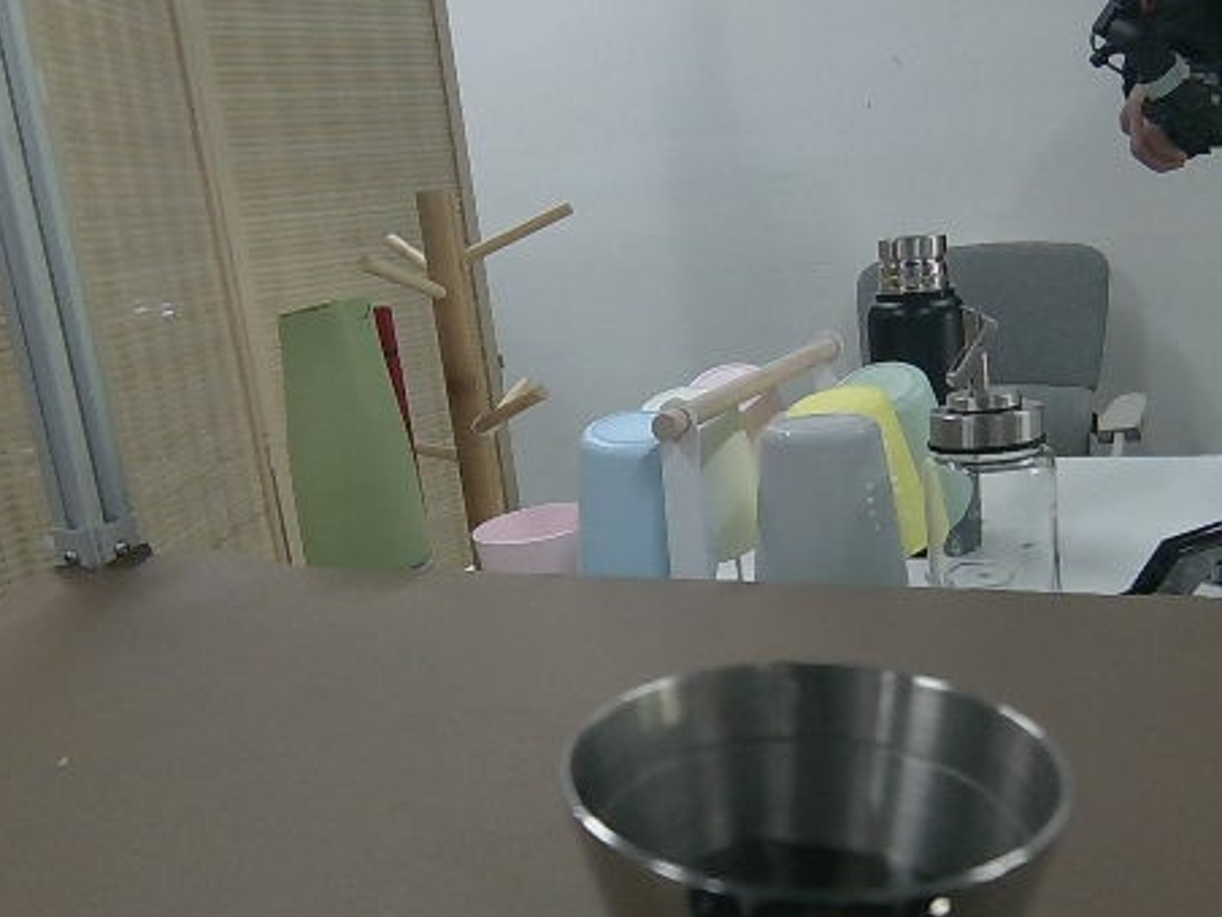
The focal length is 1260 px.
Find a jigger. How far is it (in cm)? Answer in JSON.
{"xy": [820, 837], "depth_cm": 18.0}
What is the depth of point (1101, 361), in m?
2.327
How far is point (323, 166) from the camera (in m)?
1.670
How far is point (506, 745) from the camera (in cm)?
41.3
